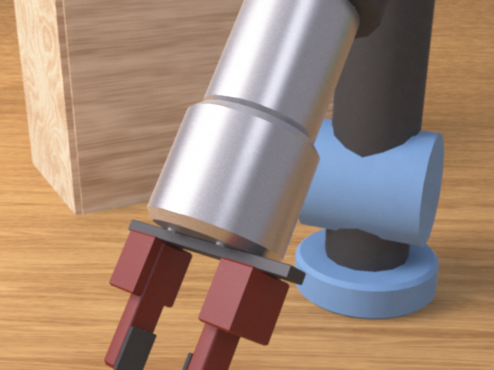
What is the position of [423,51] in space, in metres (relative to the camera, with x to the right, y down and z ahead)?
(0.147, -0.112, 0.611)

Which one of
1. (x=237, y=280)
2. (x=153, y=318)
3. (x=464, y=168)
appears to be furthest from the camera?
(x=464, y=168)

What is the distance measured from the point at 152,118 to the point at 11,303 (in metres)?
0.289

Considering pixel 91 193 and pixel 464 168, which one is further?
pixel 464 168

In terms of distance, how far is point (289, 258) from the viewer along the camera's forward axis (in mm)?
761

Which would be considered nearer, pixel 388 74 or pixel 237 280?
pixel 237 280

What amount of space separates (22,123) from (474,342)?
0.853m

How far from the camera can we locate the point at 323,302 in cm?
66.0

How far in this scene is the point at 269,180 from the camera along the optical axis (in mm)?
327

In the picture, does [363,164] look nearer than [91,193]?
Yes

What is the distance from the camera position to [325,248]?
70.1 cm

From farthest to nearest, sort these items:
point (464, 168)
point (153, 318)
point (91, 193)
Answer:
point (464, 168) → point (91, 193) → point (153, 318)

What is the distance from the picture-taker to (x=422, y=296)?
0.657 m

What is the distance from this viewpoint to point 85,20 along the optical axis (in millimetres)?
793

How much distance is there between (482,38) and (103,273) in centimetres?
149.1

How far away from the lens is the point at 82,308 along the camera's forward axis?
0.669 meters

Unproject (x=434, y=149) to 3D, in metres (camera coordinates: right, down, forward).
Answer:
(0.162, -0.030, 0.629)

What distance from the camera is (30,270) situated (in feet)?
2.423

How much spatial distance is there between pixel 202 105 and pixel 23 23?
2.174 ft

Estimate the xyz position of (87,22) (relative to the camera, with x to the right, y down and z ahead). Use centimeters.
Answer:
(-17.3, -17.7, 79.5)

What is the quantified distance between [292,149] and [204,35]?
0.564 meters

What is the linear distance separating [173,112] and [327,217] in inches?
11.99

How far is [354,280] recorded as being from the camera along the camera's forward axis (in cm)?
64.7
